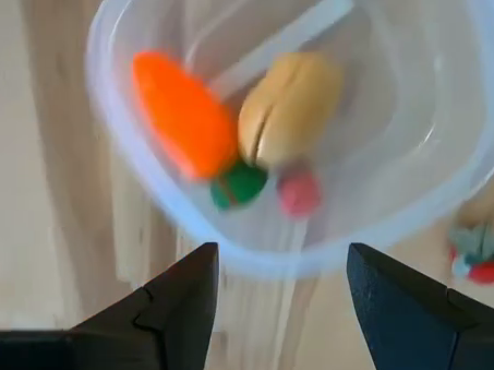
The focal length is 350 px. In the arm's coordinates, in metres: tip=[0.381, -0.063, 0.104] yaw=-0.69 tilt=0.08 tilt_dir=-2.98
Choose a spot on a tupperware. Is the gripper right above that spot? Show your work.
Tupperware: pixel (452, 164)
Spot straight below the gripper: (285, 155)
Error right in the picture ≈ 0.101 m
Error up in the picture ≈ -0.005 m
Picture right, in the arm's axes = (cos(yaw), sin(yaw)) = (cos(-0.69), sin(-0.69)) = (0.771, -0.637)
Picture up, in the arm's axes = (-sin(yaw), cos(yaw)) = (0.637, 0.771)
Move = error right × picture right + error up × picture up = 0.101 × (0.771, -0.637) + (-0.005) × (0.637, 0.771) = (0.075, -0.068) m
New position = tip + move = (0.381, -0.063) + (0.075, -0.068) = (0.456, -0.131) m
Distance to move = √(0.075² + (-0.068)²) = 0.101 m
Lined up (within 0.02 m)? 0.101 ≥ 0.02, so no
